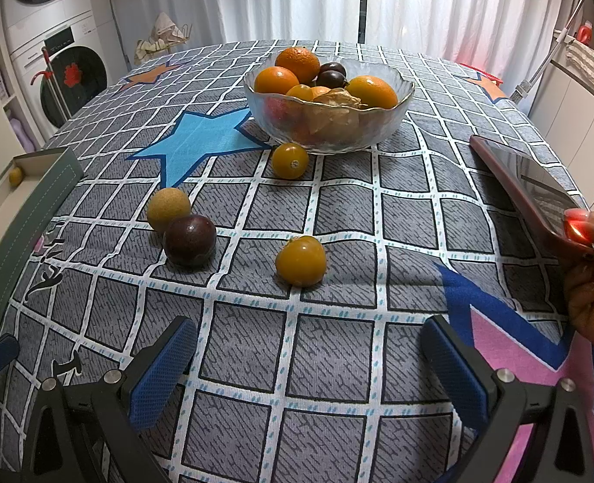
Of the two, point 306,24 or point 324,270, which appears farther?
point 306,24

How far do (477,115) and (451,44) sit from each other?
1.364 m

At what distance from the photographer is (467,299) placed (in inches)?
4.33

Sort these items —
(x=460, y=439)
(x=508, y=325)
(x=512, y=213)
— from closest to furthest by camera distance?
(x=460, y=439) < (x=508, y=325) < (x=512, y=213)

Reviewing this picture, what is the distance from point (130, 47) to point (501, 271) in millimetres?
2230

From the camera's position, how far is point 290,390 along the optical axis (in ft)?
0.317

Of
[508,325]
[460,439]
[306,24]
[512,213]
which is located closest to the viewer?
[460,439]

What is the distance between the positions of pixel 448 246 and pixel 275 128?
0.130 metres

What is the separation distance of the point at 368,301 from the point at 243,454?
87mm

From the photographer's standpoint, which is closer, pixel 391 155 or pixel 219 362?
pixel 219 362

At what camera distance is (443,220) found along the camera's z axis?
14.1cm

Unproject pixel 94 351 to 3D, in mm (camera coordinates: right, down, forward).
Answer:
(-109, 58, 103)

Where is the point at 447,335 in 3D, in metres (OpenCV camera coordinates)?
(0.057, 0.035, 0.085)

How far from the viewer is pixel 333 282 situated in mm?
123

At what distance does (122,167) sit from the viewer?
0.193 meters

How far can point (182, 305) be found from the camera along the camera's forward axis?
0.120 m

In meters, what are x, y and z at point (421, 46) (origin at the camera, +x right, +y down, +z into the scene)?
(0.663, -1.062, 1.039)

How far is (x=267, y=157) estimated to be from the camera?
0.598ft

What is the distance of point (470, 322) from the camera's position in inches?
4.12

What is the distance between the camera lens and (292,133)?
161mm

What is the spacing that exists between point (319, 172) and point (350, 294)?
0.088m

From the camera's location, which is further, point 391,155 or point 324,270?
point 391,155
